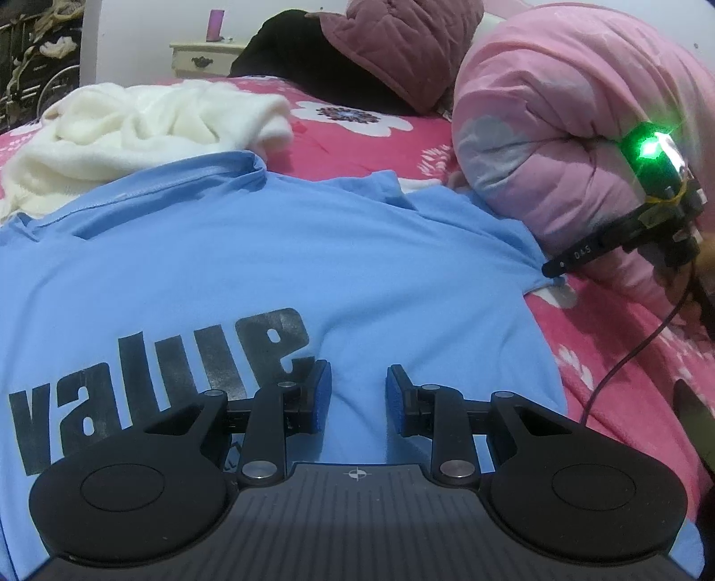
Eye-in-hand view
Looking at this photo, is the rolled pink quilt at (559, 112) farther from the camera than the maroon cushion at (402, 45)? no
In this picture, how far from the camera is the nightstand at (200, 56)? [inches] The depth is 40.0 inches.
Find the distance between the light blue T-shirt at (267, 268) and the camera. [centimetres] Looks like 19.5 centimetres.
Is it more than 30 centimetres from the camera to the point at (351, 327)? no
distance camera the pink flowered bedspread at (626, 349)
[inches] Estimated at 9.4 inches.
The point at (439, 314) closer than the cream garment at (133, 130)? yes
